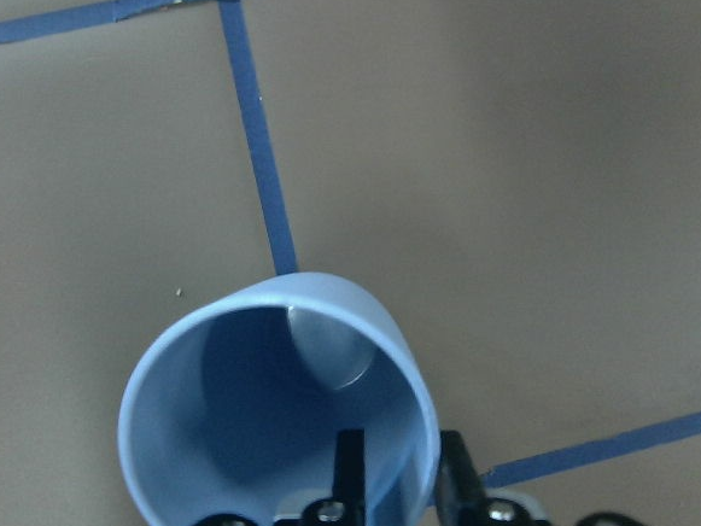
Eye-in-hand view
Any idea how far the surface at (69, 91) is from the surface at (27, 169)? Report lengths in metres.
~0.039 metres

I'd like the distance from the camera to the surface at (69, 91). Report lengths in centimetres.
Close to 24.4 centimetres.

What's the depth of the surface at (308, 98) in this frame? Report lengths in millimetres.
I'd estimate 249 millimetres.

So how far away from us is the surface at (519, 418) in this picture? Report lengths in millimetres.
Its depth is about 252 millimetres.

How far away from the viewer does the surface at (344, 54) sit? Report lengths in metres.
Looks like 0.250 metres.

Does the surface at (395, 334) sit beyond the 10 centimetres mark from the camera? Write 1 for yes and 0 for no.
1

